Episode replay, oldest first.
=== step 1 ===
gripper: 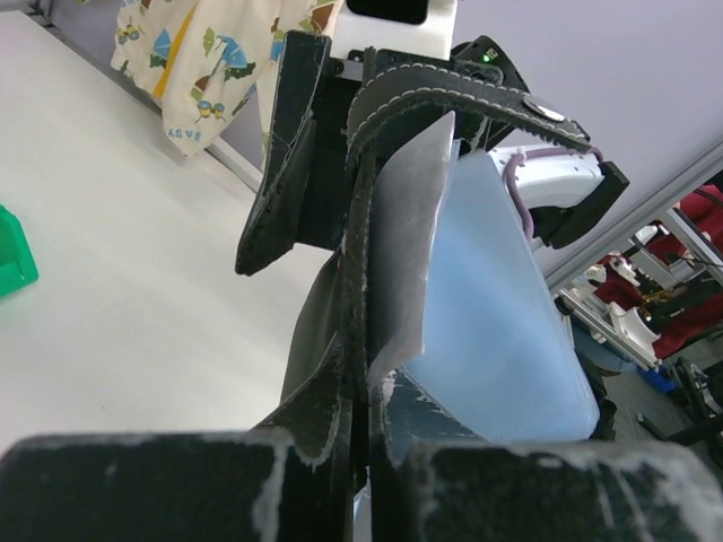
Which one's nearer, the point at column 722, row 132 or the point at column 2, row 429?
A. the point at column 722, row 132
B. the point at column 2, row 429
B
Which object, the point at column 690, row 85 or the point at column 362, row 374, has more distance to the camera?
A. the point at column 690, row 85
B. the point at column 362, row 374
A
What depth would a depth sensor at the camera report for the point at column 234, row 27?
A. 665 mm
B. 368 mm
A
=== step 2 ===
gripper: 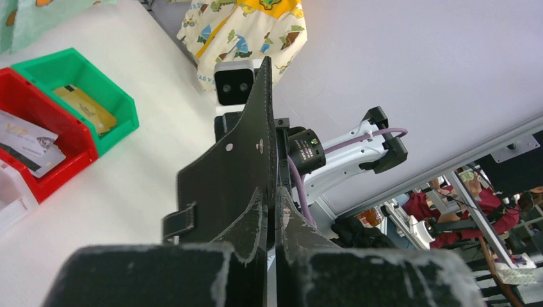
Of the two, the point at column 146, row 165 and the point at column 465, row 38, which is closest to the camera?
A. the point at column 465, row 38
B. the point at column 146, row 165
B
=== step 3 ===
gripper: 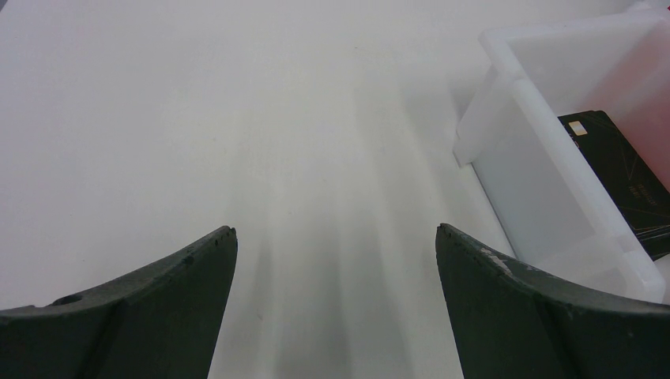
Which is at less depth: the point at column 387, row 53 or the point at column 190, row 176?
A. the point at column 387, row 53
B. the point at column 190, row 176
B
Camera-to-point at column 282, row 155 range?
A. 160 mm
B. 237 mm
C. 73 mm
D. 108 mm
B
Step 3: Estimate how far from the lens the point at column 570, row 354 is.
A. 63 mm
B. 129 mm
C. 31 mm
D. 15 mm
A
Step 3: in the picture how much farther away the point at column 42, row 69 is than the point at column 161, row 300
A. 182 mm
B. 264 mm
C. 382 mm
A
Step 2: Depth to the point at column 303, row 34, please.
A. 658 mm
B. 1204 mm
A
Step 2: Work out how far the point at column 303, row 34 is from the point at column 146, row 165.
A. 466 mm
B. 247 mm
A
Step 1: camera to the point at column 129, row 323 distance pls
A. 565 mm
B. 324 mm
A
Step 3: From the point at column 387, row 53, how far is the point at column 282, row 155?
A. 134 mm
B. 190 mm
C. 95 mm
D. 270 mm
A
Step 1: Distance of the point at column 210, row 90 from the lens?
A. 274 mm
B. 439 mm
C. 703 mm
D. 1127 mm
C
